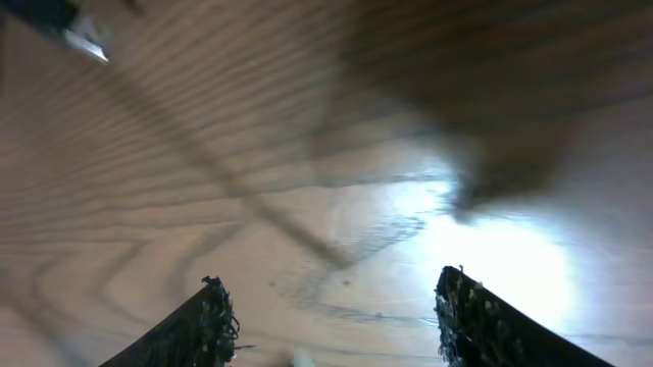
the plug near <83, 41> left-right relation to gripper: Left
wrist cam up-down from the gripper's centerline to the plug near <83, 41>: 2.7in up
